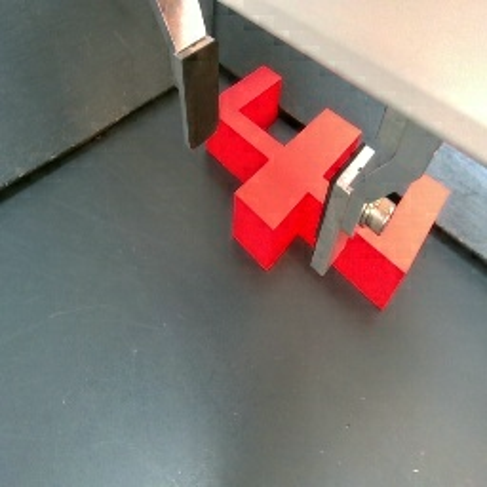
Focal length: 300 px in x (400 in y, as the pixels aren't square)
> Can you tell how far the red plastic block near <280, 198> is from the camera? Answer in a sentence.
The red plastic block near <280, 198> sits about 17.6 cm away.
